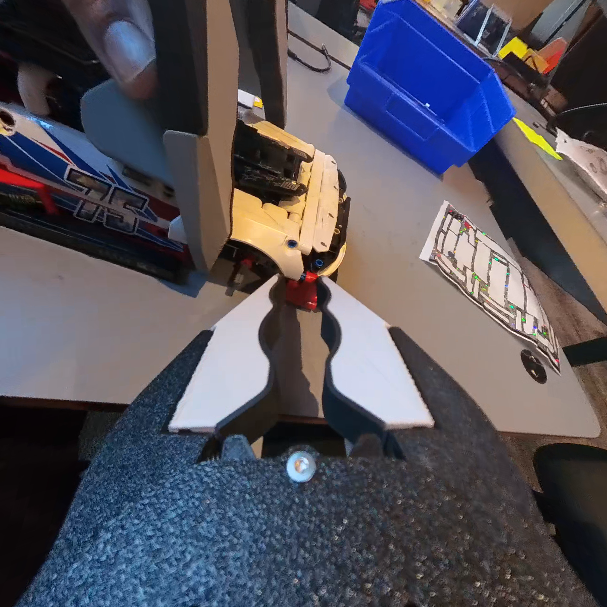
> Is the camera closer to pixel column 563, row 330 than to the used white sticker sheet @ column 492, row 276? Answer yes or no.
No.
